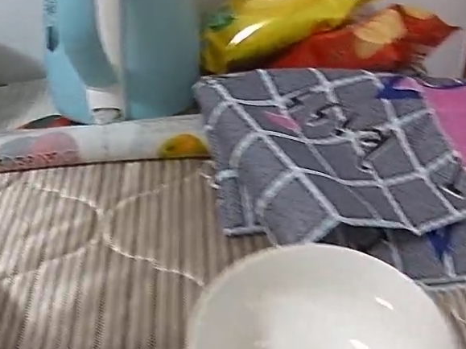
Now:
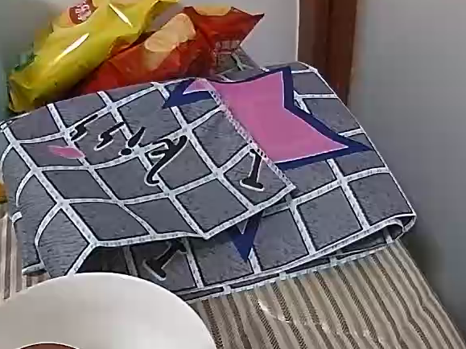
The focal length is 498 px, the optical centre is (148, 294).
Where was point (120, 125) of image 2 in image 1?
[333, 105]
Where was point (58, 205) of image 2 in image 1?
[292, 172]
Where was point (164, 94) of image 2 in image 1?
[378, 85]
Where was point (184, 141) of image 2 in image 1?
[392, 134]
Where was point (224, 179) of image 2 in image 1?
[428, 180]
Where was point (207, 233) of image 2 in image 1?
[416, 228]
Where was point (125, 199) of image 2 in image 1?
[345, 179]
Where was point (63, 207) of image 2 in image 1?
[299, 176]
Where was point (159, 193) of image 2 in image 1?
[372, 180]
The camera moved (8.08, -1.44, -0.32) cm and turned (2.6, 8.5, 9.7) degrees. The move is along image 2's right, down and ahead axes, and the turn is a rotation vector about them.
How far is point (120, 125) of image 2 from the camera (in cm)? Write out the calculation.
In image 1: (333, 105)
Lens distortion: too large to triangulate
Depth by eye ~ 34.5 cm
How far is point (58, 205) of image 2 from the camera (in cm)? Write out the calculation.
In image 1: (292, 172)
Lens distortion: too large to triangulate
Depth by eye ~ 28.2 cm
